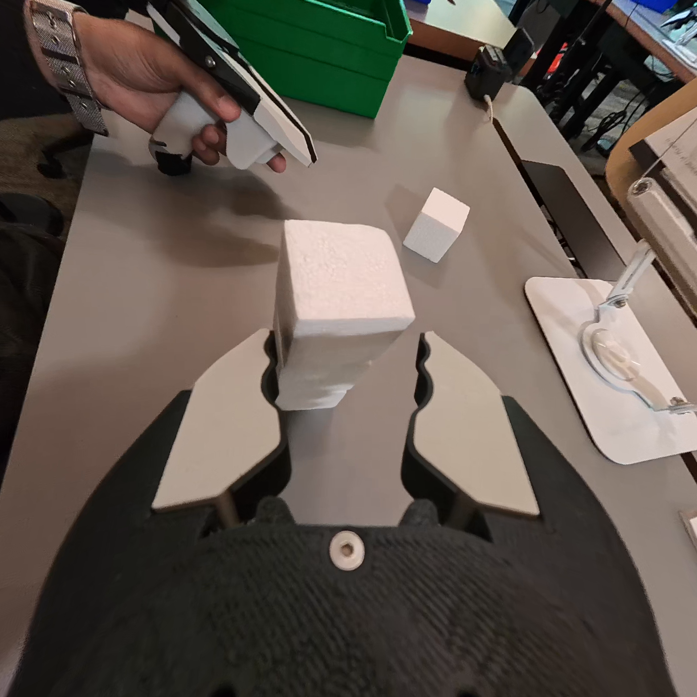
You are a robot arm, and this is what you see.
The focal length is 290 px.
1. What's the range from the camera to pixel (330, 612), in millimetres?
roughly 43 millimetres
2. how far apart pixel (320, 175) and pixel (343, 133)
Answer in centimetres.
roughly 10.3 centimetres
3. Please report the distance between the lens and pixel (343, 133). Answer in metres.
roughly 0.408 metres
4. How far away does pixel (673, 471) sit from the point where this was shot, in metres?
roughly 0.304 metres
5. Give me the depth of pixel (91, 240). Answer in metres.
roughly 0.251 metres
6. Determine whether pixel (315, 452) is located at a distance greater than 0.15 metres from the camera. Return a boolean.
true
